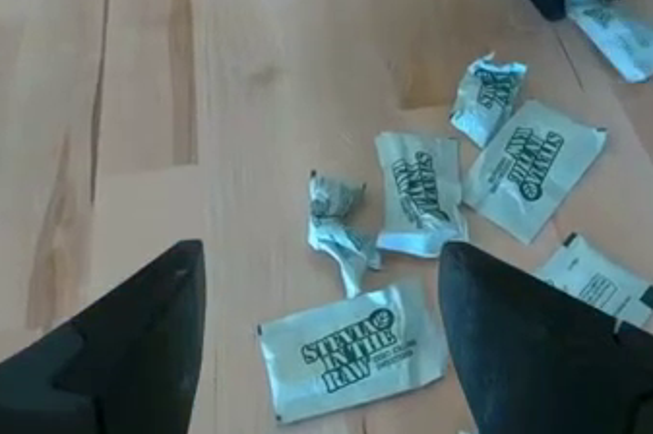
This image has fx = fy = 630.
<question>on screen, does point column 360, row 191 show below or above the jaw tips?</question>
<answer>above</answer>
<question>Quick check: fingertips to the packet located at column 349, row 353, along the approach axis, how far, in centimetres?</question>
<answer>about 7.7cm</answer>
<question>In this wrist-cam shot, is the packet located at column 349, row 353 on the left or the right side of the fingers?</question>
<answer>right</answer>
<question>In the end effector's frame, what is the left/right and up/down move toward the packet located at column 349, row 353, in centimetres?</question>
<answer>right: 1.7cm, down: 7.6cm</answer>
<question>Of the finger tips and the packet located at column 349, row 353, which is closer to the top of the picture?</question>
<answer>the finger tips</answer>
